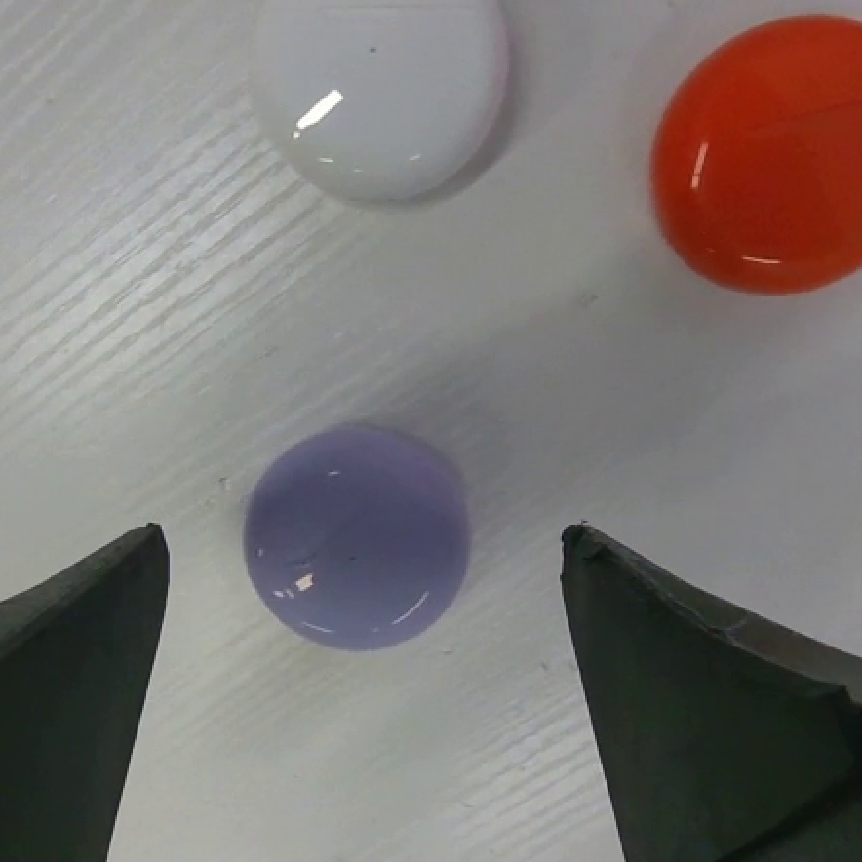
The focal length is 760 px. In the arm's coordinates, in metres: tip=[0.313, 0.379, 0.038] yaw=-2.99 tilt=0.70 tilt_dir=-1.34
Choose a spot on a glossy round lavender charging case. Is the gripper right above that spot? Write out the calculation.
Glossy round lavender charging case: at (355, 535)
Where the gripper would land: (365, 529)
Offset right in the picture ≈ -0.002 m
Offset up in the picture ≈ -0.002 m
Picture right, in the arm's axes = (cos(yaw), sin(yaw)) = (cos(-2.99), sin(-2.99)) = (-0.989, -0.151)
Picture up, in the arm's axes = (-sin(yaw), cos(yaw)) = (0.151, -0.989)
Move = offset right * picture right + offset up * picture up = -0.002 * (-0.989, -0.151) + (-0.002) * (0.151, -0.989) = (0.002, 0.002) m
Target = tip + move = (0.313, 0.379) + (0.002, 0.002) = (0.315, 0.381) m
Length of the move = sqrt(0.002^2 + 0.002^2) = 0.003 m
Lined up (within 0.02 m)? 0.003 < 0.02, so yes
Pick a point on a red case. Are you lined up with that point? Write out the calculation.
Red case: at (792, 151)
Where the gripper would land: (365, 529)
Offset right in the picture ≈ 0.076 m
Offset up in the picture ≈ 0.072 m
Picture right, in the arm's axes = (cos(yaw), sin(yaw)) = (cos(-2.99), sin(-2.99)) = (-0.989, -0.151)
Picture up, in the arm's axes = (-sin(yaw), cos(yaw)) = (0.151, -0.989)
Move = offset right * picture right + offset up * picture up = 0.076 * (-0.989, -0.151) + 0.072 * (0.151, -0.989) = (-0.064, -0.083) m
Target = tip + move = (0.313, 0.379) + (-0.064, -0.083) = (0.249, 0.296) m
Length of the move = sqrt((-0.064)^2 + (-0.083)^2) = 0.105 m
Lined up (within 0.02 m)? 0.105 >= 0.02, so no
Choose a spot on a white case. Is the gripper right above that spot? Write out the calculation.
White case: at (379, 82)
Where the gripper would land: (365, 529)
Offset right in the picture ≈ 0.002 m
Offset up in the picture ≈ 0.086 m
Picture right, in the arm's axes = (cos(yaw), sin(yaw)) = (cos(-2.99), sin(-2.99)) = (-0.989, -0.151)
Picture up, in the arm's axes = (-sin(yaw), cos(yaw)) = (0.151, -0.989)
Move = offset right * picture right + offset up * picture up = 0.002 * (-0.989, -0.151) + 0.086 * (0.151, -0.989) = (0.011, -0.085) m
Target = tip + move = (0.313, 0.379) + (0.011, -0.085) = (0.324, 0.294) m
Length of the move = sqrt(0.011^2 + (-0.085)^2) = 0.086 m
Lined up (within 0.02 m)? 0.086 >= 0.02, so no
